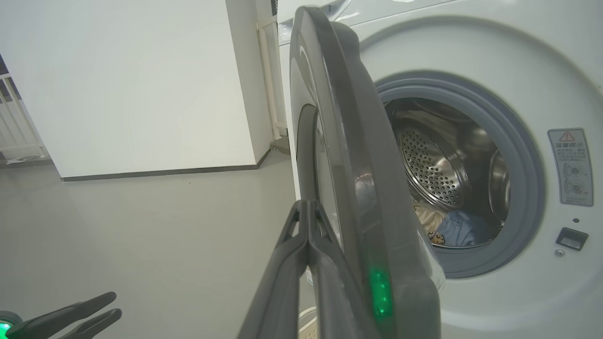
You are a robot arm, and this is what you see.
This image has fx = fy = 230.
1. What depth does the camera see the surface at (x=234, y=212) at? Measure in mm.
about 1428mm
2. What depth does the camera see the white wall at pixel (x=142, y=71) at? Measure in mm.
about 1540mm
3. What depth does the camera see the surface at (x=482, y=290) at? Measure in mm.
about 343mm
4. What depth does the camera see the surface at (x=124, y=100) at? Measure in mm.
about 1639mm
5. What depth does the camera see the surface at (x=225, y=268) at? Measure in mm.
about 1001mm
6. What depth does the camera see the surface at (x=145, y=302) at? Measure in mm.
about 869mm
